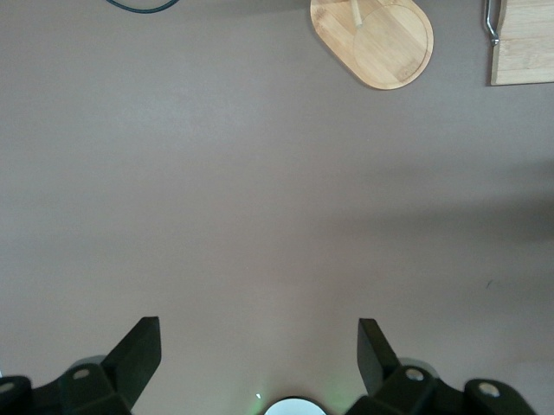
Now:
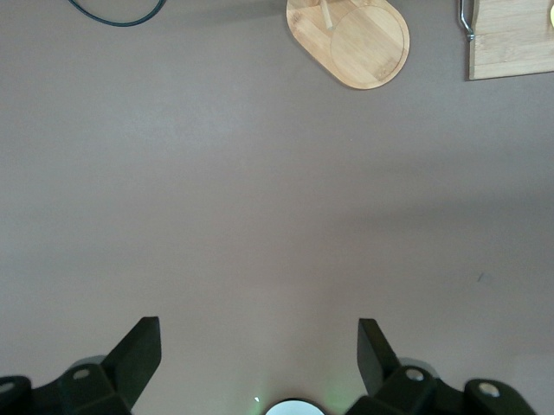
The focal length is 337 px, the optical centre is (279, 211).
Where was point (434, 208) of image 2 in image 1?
[447, 213]
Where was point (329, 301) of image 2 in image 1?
[336, 301]
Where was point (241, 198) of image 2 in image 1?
[253, 193]
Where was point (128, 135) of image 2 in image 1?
[142, 124]
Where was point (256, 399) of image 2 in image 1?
[258, 395]
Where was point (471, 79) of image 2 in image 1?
[492, 84]
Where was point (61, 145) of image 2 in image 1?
[72, 131]
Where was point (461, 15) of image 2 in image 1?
[487, 19]
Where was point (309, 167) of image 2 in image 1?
[324, 165]
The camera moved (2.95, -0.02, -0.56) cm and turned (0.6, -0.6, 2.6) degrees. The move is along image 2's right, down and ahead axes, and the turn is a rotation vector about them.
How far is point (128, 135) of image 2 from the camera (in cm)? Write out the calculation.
Match in image 1: (142, 124)
Lens distortion: small
With the camera's turn undone = (142, 124) rotated by (-0.6, 0.6, -2.6) degrees = (143, 134)
Disparity in x = 143 - 128 = 15 px
Pixels from centre = 143 - 279 = -136 px
Depth = (focal length * move right - pixels from centre * move ahead) / disparity = (337 * 2.95 - (-136) * (-0.56)) / 15 = (994.15 - 76.16) / 15 = 917.99 / 15 = 61.2 cm
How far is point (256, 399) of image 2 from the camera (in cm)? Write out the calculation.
Match in image 1: (258, 395)
Lens distortion: small
With the camera's turn undone = (258, 395) rotated by (-0.6, 0.6, -2.6) degrees = (270, 400)
Disparity in x = 270 - 256 = 14 px
Pixels from centre = 270 - 279 = -9 px
Depth = (focal length * move right - pixels from centre * move ahead) / disparity = (337 * 2.95 - (-9) * (-0.56)) / 14 = (994.15 - 5.04) / 14 = 989.11 / 14 = 70.7 cm
